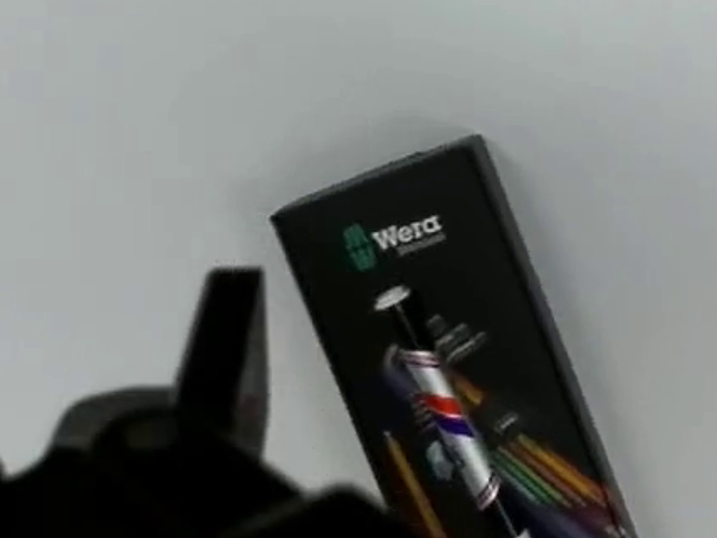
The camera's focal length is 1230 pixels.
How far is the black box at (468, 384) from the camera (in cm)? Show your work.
Physical span ≈ 9.7 cm
Endpoints: (357, 428), (561, 349)
Span in the image = √((561 − 357)² + (428 − 349)²) = 219 px
Depth = focal length × physical span ÷ span in the image = 1230 × 9.7 ÷ 219 = 54.5 cm
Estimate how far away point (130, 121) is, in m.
0.579
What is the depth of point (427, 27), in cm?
54.6
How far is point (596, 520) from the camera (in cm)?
53.4
